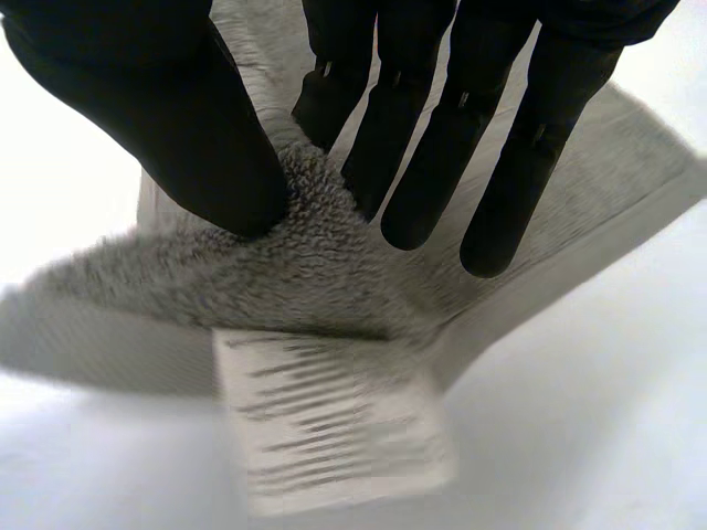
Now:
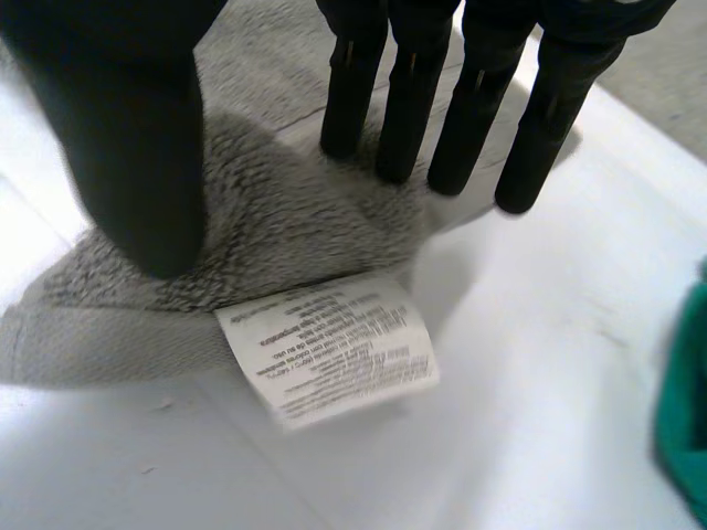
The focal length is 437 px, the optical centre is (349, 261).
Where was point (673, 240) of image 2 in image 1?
out of view
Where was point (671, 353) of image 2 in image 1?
out of view
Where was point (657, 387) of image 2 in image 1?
out of view
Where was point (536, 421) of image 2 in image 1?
out of view
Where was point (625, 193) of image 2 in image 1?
out of view
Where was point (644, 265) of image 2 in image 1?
out of view
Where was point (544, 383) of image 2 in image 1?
out of view
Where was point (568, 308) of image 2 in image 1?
out of view
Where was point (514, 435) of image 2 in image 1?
out of view
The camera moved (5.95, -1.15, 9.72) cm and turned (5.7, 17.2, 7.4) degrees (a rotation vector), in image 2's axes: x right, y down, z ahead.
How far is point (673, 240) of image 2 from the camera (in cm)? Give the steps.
In image 1: out of view, so can't triangulate
Depth by eye ≈ 28.8 cm
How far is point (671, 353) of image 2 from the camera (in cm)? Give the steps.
In image 1: out of view, so can't triangulate
Depth by eye ≈ 21.2 cm
